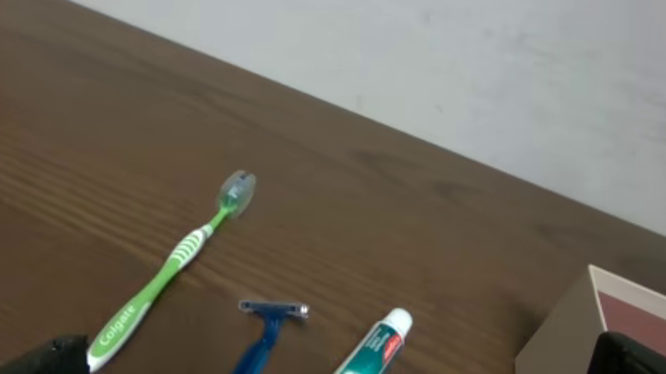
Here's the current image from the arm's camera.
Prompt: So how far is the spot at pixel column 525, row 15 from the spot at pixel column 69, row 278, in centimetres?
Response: 47.8 cm

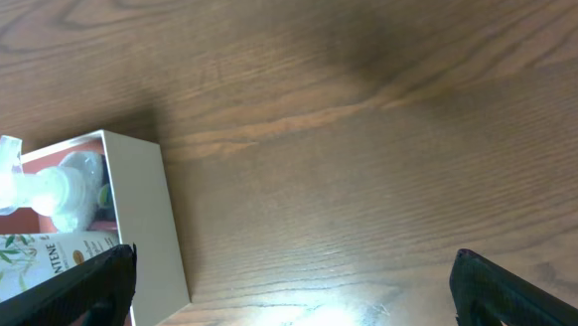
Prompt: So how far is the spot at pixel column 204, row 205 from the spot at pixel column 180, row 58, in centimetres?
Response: 18.3 cm

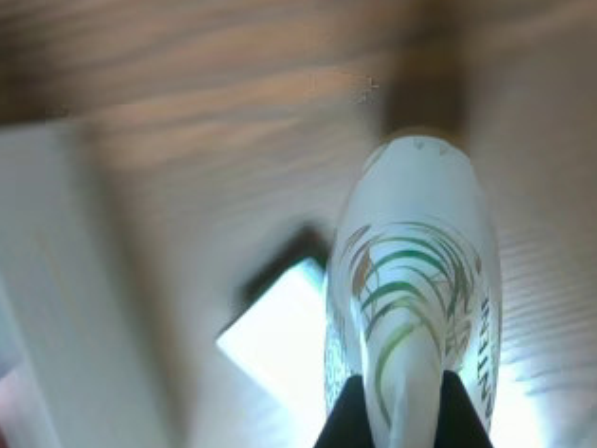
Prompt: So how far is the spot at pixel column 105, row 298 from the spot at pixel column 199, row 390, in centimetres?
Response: 6.9 cm

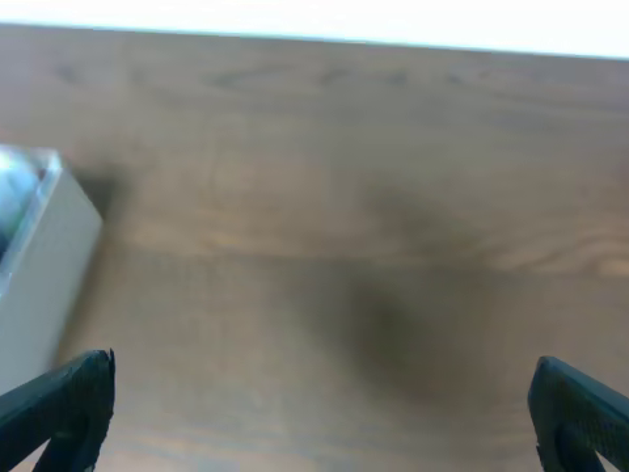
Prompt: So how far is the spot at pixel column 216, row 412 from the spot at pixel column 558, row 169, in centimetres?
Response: 43.4 cm

